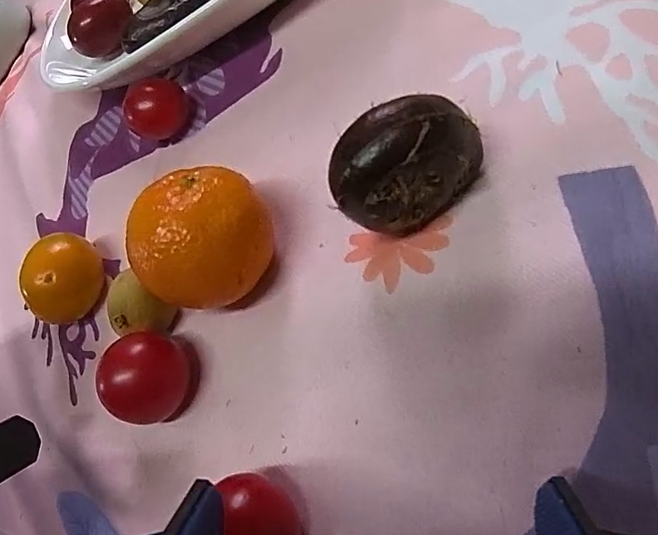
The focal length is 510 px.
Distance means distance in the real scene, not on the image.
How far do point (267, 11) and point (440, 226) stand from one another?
148 mm

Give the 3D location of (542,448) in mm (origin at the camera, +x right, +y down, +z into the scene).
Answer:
(53, 44, 112)

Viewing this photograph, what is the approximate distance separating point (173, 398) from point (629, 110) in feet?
0.55

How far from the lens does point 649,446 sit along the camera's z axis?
0.327 feet

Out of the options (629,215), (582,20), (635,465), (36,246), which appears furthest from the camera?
(36,246)

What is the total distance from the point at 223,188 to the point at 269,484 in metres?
0.09

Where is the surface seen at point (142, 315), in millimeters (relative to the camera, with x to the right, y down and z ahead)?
(-63, 14, 165)

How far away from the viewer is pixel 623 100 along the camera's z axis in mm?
130

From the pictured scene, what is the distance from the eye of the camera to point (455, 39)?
0.551 feet

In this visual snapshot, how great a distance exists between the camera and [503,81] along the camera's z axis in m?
0.15

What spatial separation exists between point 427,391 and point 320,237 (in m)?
0.06

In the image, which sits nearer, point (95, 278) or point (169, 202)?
point (169, 202)

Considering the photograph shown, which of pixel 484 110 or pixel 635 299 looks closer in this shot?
pixel 635 299

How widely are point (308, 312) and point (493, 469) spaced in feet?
0.24

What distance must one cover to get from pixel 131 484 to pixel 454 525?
4.73 inches

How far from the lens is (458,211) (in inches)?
5.68

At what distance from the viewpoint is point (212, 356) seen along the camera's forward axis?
168mm

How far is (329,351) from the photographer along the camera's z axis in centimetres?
14.8

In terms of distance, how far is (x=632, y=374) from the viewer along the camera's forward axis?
0.353 ft

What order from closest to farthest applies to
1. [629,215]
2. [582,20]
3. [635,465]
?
[635,465], [629,215], [582,20]

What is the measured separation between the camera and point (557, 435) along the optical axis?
111 millimetres

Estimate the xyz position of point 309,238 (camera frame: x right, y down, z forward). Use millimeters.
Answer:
(-6, -9, 165)

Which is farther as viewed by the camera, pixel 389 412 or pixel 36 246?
pixel 36 246
